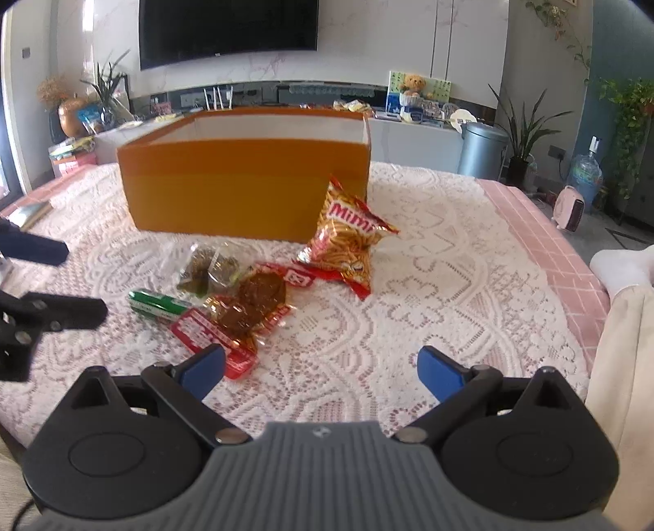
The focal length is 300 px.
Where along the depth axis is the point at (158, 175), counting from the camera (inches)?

Roughly 11.6 in from the viewpoint.

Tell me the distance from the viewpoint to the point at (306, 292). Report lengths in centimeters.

Roughly 27.6 cm.

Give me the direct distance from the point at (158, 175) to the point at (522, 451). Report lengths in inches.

I'd say 14.5 in.

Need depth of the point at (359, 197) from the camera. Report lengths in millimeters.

That's 293 mm.

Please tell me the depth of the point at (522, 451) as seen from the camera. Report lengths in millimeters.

Around 45 mm.

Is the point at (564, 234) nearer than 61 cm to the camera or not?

No

